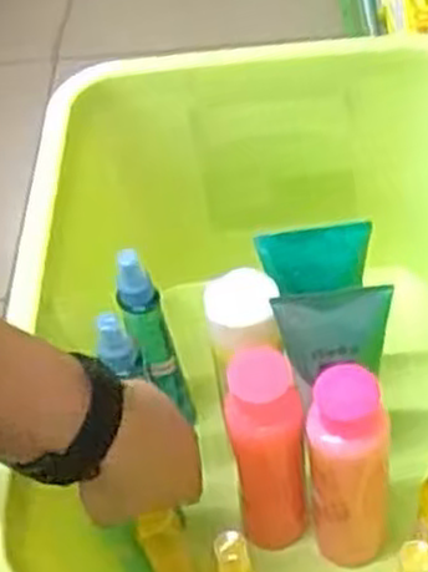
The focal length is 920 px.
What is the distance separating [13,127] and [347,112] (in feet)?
4.167

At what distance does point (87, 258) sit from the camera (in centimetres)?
96.4

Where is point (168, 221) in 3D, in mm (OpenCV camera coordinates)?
(-46, -66, 938)

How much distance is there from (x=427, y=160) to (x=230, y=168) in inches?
7.43

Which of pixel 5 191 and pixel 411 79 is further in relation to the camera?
pixel 5 191

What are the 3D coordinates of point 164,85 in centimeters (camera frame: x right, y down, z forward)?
(-4.4, -18.1, 82.6)

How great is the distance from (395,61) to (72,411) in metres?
0.461

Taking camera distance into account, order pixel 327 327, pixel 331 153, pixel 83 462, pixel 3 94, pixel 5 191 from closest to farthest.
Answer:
pixel 83 462
pixel 327 327
pixel 331 153
pixel 3 94
pixel 5 191

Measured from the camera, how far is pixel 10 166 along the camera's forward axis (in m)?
2.040

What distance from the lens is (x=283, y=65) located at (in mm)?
800

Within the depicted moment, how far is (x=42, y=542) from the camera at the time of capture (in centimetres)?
79.6

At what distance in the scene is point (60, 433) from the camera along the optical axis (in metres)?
0.480

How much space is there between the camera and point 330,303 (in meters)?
0.682

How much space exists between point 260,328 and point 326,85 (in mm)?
248

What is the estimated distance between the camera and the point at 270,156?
2.890ft

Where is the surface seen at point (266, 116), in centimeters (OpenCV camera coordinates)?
(4.9, -15.7, 84.5)

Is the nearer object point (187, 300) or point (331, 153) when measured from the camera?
point (331, 153)

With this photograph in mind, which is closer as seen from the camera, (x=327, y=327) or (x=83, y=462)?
(x=83, y=462)

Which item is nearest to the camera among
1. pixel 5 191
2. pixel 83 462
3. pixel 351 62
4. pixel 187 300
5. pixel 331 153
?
pixel 83 462

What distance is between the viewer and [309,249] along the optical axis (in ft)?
2.376

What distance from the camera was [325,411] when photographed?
24.78 inches

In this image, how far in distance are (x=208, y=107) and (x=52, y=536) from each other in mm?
402

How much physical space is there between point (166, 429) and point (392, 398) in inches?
14.98
